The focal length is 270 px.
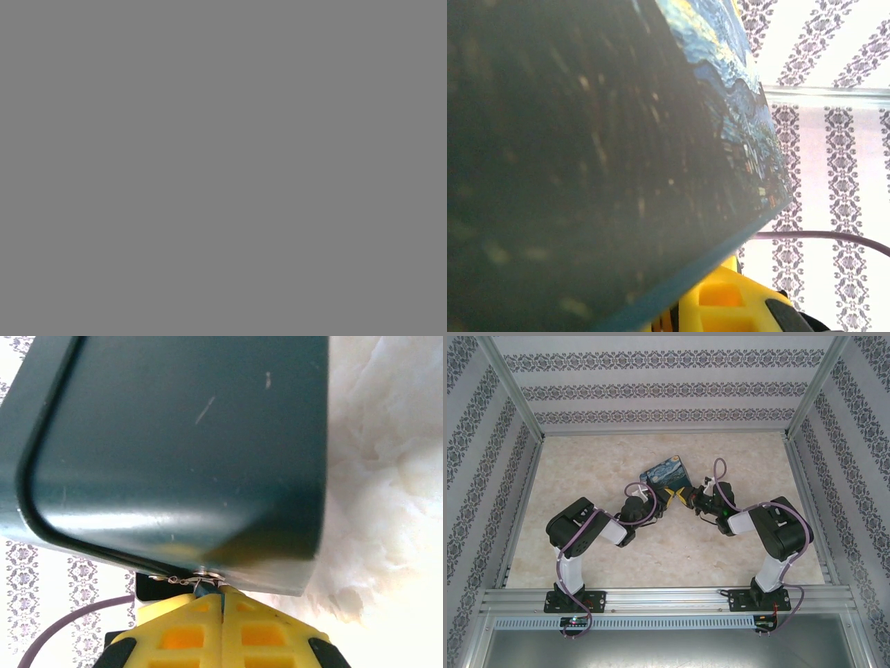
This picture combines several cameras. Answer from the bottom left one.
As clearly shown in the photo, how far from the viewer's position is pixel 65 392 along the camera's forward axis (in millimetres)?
66

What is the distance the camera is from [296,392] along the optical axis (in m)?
0.055

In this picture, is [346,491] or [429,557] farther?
[346,491]

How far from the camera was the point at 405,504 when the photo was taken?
0.140m

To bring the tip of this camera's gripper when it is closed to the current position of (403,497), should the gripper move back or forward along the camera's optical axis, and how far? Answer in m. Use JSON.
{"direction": "forward", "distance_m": 0.048}

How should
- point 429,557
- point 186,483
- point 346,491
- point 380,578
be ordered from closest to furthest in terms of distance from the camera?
point 186,483, point 429,557, point 380,578, point 346,491

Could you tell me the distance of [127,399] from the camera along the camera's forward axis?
6.2 cm

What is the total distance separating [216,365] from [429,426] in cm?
11.6

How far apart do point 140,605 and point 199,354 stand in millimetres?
170

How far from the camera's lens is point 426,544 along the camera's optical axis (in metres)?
0.131

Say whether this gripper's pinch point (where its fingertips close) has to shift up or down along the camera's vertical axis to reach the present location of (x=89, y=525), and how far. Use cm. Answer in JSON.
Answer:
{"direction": "up", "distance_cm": 3.1}

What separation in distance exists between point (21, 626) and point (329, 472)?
77.3 cm

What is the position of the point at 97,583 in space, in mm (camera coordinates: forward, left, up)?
(688, 315, -201)

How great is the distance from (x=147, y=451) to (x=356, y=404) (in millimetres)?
158

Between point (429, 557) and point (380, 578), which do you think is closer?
point (429, 557)

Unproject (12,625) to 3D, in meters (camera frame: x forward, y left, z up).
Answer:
(0.636, 0.493, -0.285)

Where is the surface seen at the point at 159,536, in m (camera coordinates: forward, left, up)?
(0.058, 0.013, -0.007)

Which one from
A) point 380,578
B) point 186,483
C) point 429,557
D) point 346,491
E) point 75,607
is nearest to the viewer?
point 186,483

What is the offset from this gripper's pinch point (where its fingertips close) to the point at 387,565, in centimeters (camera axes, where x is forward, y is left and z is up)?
(6.2, -9.5, 0.0)

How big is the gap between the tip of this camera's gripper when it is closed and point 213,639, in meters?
0.030

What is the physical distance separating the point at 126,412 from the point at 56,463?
0.019 m

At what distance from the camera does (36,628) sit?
25.39 inches

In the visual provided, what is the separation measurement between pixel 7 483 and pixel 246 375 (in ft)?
0.185

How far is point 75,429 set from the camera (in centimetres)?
6.1

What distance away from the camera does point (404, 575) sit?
0.145 metres

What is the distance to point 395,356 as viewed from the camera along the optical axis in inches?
5.40

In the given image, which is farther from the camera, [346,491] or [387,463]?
[346,491]
